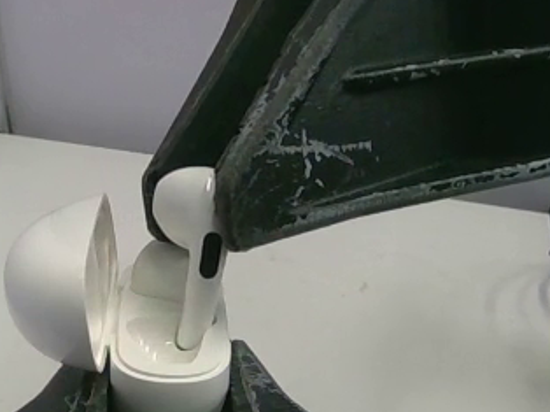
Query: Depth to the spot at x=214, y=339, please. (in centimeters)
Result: 12.0 centimeters, roughly.
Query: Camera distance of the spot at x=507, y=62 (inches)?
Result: Maybe 5.6 inches.
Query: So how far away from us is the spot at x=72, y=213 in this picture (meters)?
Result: The depth is 0.118 meters.
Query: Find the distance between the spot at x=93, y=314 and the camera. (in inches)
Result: Around 4.4 inches.
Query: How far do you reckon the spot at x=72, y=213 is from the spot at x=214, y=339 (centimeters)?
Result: ~3.4 centimeters
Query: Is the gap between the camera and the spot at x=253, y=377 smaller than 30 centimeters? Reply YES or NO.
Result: YES
